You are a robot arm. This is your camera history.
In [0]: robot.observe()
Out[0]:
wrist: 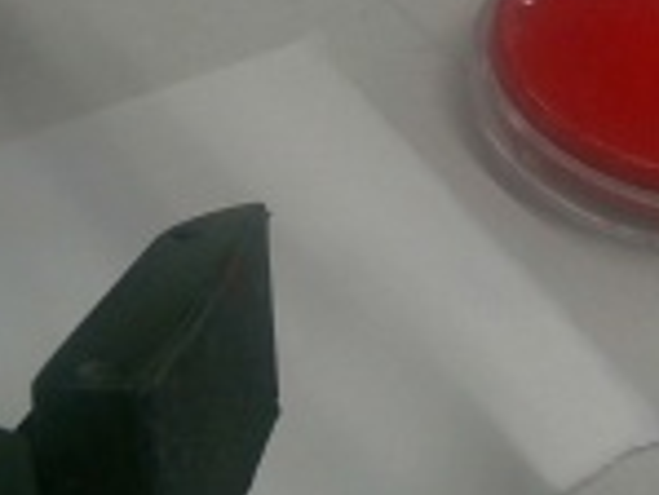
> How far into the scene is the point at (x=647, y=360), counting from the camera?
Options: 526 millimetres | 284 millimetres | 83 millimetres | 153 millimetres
153 millimetres
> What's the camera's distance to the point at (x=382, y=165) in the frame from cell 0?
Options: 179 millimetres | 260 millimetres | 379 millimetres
179 millimetres
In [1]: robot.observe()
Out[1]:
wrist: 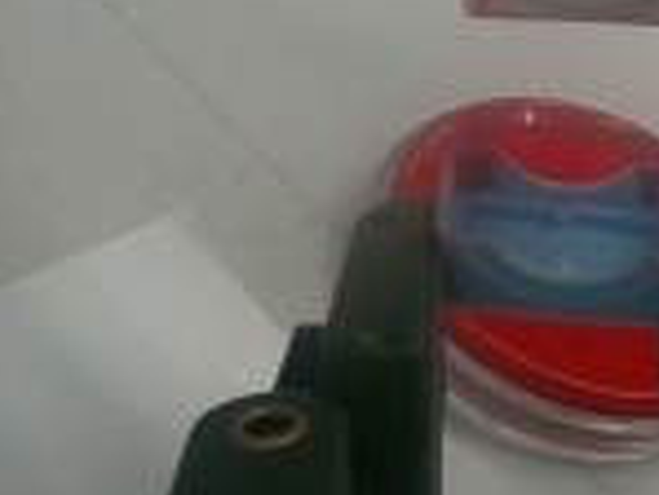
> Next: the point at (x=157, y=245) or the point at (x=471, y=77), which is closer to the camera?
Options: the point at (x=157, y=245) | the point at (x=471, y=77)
the point at (x=157, y=245)
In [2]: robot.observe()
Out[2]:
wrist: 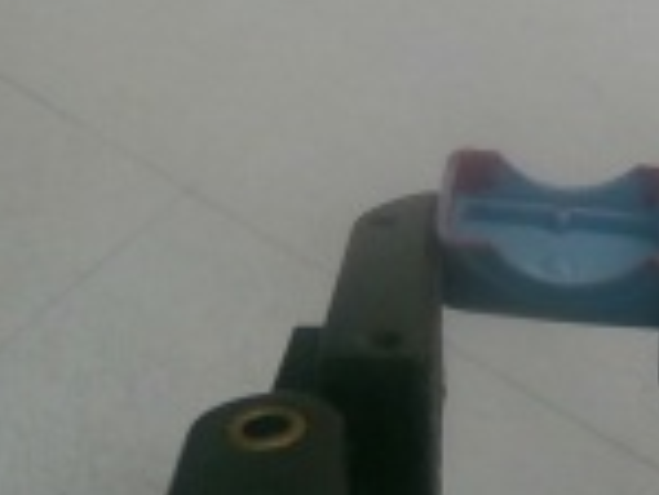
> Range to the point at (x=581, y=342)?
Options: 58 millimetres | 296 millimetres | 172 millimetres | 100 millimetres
172 millimetres
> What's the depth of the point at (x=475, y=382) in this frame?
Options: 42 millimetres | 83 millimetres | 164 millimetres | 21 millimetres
164 millimetres
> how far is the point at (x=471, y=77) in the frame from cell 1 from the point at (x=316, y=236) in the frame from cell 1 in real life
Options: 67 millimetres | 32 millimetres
67 millimetres
